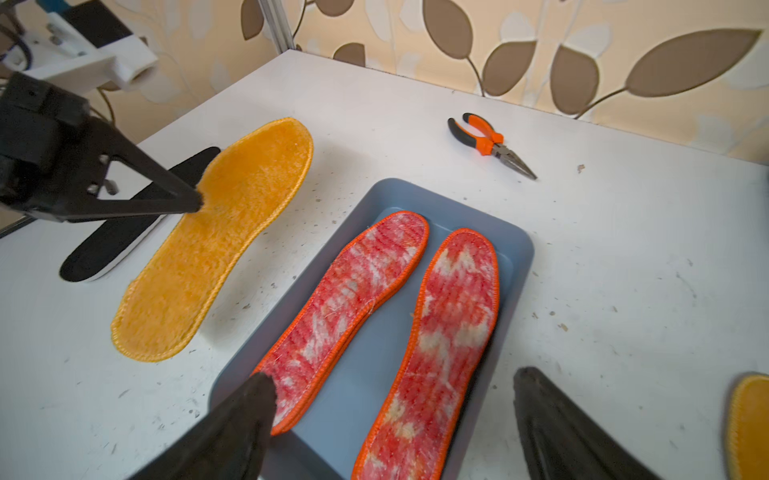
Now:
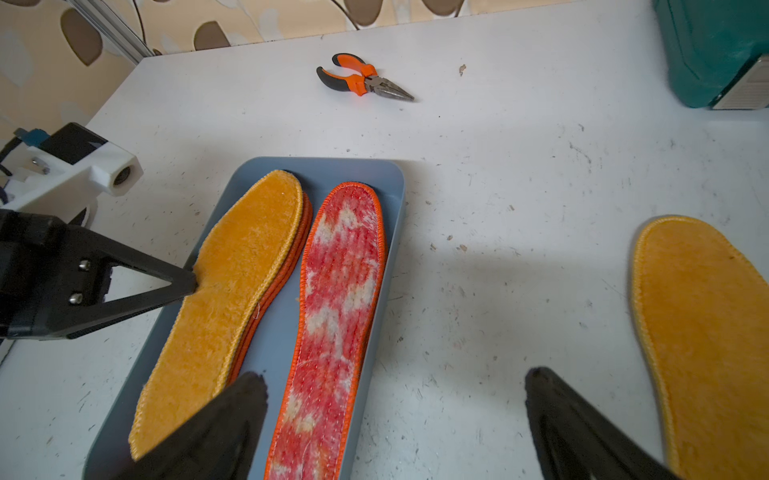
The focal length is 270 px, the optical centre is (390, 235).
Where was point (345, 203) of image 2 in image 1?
[465, 247]
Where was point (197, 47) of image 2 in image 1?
[335, 57]
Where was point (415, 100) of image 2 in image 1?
[536, 179]
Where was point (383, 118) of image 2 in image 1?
[501, 183]
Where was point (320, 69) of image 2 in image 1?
[451, 120]
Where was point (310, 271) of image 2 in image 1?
[429, 295]
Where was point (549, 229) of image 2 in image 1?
[649, 343]
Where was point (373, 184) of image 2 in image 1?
[491, 239]
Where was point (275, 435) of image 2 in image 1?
[374, 430]
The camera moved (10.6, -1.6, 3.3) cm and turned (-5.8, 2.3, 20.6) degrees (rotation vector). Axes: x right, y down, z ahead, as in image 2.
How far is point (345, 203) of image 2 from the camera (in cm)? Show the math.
Same point in image 1: (465, 247)
Lens distortion: small
Corrected for the turn = (465, 247) rotated by (5.8, -2.3, -20.6) degrees = (449, 195)
Shift in x = 449 - 345 = 104 px
Pixels from centre = 449 - 390 = 59 px
Depth = (focal length · move right - pixels from centre · move ahead) / shift = (270 · 10.6 - 59 · 3.3) / 104 = (2862 - 194.7) / 104 = 2667.3 / 104 = 25.6 cm
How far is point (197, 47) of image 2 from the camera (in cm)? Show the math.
Same point in image 1: (335, 57)
Lens distortion: small, but non-square pixels can throw off triangulation
Depth by eye ≈ 55.0 cm
